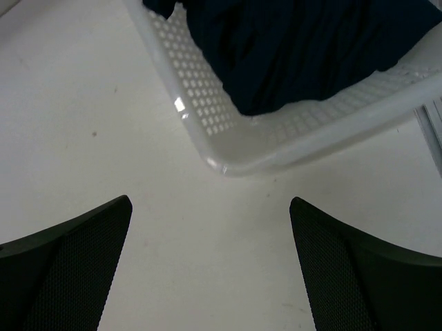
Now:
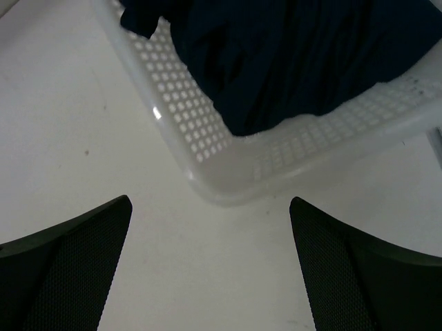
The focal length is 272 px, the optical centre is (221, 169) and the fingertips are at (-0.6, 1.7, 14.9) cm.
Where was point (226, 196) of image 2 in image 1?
[233, 166]
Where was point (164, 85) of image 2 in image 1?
[178, 62]
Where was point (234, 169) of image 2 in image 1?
[240, 145]
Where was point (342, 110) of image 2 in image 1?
[342, 94]
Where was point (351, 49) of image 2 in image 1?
[351, 38]
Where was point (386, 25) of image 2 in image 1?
[383, 17]
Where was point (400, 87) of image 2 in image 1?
[396, 72]
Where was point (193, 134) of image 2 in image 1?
[203, 109]
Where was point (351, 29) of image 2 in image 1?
[352, 20]
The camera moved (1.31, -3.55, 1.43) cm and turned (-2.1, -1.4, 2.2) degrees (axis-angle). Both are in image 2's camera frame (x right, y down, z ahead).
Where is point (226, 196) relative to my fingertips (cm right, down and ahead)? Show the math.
In image 1: (233, 166)
Lens distortion: small
Corrected for the turn = (233, 166) rotated by (2.1, 1.4, -2.2) degrees = (239, 155)
Disparity in y = 155 - 196 = -41 px
Pixels from centre = 155 - 169 = -14 px
Depth = (focal length * move down - pixels from centre * move ahead) / disparity = (272 * (-3.55) - (-14) * 1.43) / (-41) = (-965.6 - (-20.02)) / (-41) = -945.58 / (-41) = 23.1 cm
Right of the camera = (x - centre x) * depth / focal length = (226 - 221) * 23.1 / 272 = 0.4 cm
Down from the camera = (y - centre y) * depth / focal length = (196 - 169) * 23.1 / 272 = 2.3 cm
Offset = (right, down, depth) - fingertips = (0.4, 2.3, 23.1) - (-0.6, 1.7, 14.9) = (1.0, 0.6, 8.2) cm
Is that point where the fingertips would close? no
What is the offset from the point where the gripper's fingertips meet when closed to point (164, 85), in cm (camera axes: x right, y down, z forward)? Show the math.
In image 1: (178, 62)
Lens distortion: small
Corrected for the turn = (178, 62) rotated by (2.1, 1.4, -2.2) degrees = (180, 52)
Disparity in y = 52 - 85 = -33 px
Pixels from centre = 52 - 169 = -117 px
Depth = (focal length * move down - pixels from centre * move ahead) / disparity = (272 * (-3.55) - (-117) * 1.43) / (-33) = (-965.6 - (-167.31)) / (-33) = -798.29 / (-33) = 24.2 cm
Right of the camera = (x - centre x) * depth / focal length = (164 - 221) * 24.2 / 272 = -5.1 cm
Down from the camera = (y - centre y) * depth / focal length = (85 - 169) * 24.2 / 272 = -7.5 cm
Offset = (right, down, depth) - fingertips = (-5.1, -7.5, 24.2) - (-0.6, 1.7, 14.9) = (-4.5, -9.2, 9.3) cm
Is that point where the fingertips would close? no
